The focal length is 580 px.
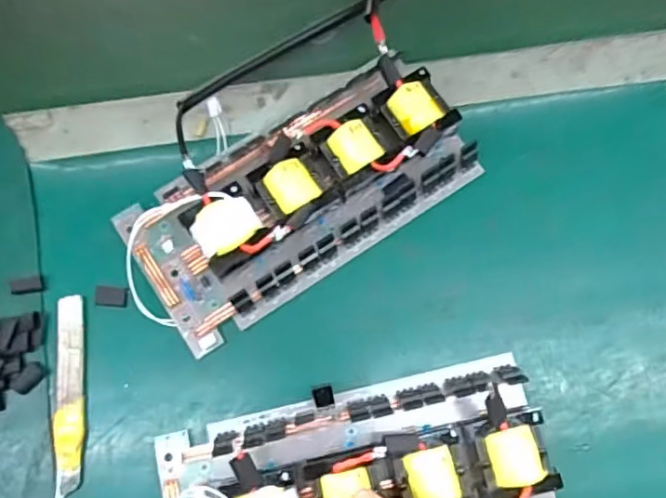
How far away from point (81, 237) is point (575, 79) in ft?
1.50

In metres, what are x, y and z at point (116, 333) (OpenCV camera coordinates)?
(-0.175, 0.068, 0.474)

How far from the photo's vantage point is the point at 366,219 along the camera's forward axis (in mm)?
471

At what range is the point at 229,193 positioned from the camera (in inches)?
18.02

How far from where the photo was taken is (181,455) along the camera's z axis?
0.45 meters

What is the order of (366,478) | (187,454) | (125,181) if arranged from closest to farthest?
(366,478), (187,454), (125,181)

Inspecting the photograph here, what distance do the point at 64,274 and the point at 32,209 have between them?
6.5cm

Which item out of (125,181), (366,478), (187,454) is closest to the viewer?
(366,478)

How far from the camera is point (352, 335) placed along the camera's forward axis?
1.599 ft

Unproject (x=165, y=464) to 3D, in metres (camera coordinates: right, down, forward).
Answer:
(-0.128, 0.164, 0.446)

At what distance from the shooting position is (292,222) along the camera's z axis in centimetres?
44.8

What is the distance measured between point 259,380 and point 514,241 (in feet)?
0.80

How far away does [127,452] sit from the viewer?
457 mm

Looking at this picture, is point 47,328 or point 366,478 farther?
point 47,328

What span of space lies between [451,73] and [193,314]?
310 mm

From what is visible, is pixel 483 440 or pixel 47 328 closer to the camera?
pixel 483 440

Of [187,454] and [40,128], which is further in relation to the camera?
[40,128]

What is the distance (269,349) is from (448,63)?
30.2 centimetres

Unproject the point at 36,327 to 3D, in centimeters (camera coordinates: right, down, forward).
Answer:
(-23.9, 6.3, 47.2)

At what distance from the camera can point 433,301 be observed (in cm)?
47.9

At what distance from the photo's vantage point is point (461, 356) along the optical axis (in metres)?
0.47

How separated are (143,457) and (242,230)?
192mm

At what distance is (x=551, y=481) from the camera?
0.41 m
